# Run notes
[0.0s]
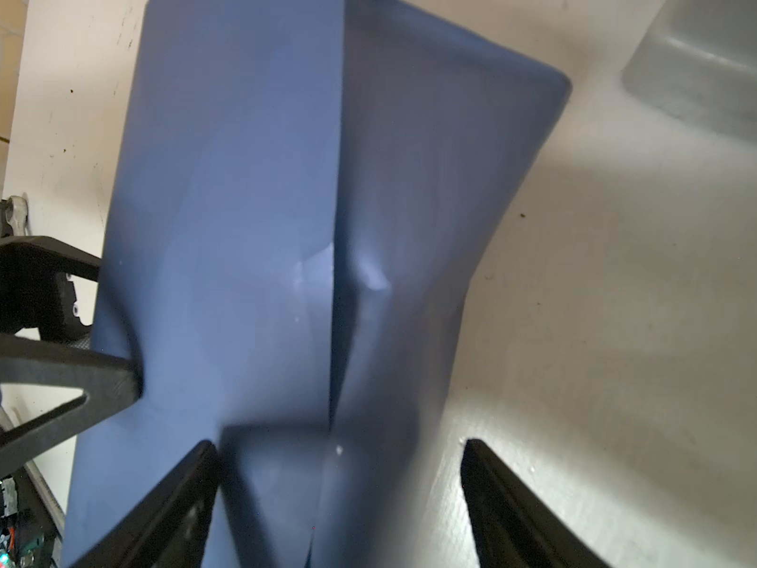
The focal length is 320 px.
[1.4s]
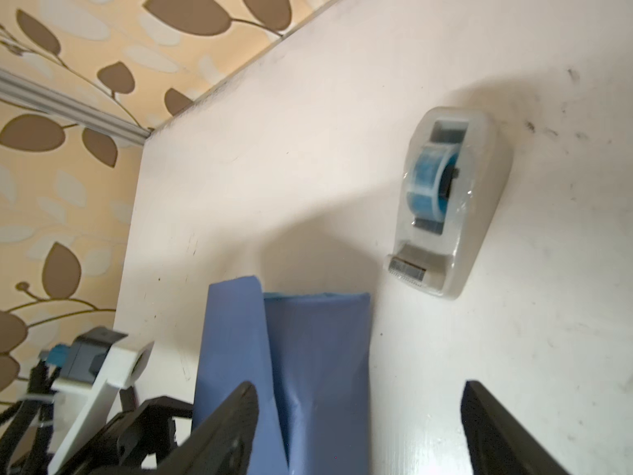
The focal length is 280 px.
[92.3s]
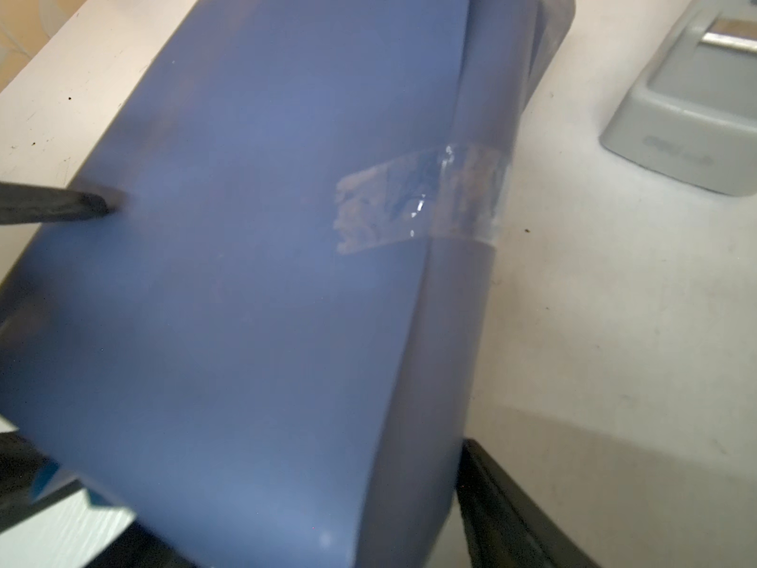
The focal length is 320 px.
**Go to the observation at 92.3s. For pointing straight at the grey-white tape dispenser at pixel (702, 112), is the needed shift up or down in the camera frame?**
Up in the wrist-cam view.

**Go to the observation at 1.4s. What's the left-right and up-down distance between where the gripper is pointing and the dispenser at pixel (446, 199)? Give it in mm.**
Needs 55 millimetres to the right and 33 millimetres up to point at the dispenser at pixel (446, 199).

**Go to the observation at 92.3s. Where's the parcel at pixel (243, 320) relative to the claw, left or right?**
I'm going with left.

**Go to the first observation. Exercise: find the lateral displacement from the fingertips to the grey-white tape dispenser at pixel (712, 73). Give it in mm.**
Roughly 100 millimetres to the right for the grey-white tape dispenser at pixel (712, 73).

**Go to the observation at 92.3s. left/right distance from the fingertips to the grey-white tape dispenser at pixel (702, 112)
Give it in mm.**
120 millimetres to the right, roughly.

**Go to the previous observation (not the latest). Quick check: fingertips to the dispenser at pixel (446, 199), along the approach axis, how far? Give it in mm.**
That'd be 101 millimetres.

